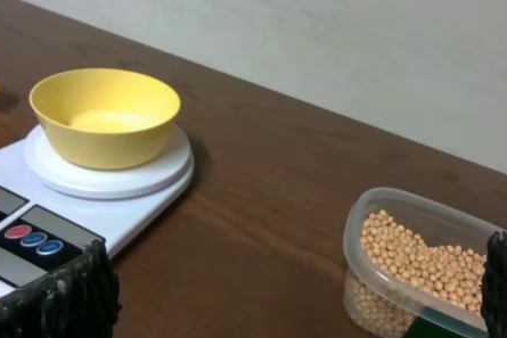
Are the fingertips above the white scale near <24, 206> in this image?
No.
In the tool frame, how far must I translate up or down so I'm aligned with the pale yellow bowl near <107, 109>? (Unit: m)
The gripper should go 0.043 metres down.
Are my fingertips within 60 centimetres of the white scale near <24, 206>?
yes
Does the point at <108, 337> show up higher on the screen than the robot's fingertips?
No.
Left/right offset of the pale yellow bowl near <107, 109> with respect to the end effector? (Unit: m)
Best guess: 0.182 metres to the left.
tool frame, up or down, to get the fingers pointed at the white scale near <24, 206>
Move the gripper down.
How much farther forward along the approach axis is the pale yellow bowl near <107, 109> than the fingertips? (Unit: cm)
Looks like 26.7 centimetres.
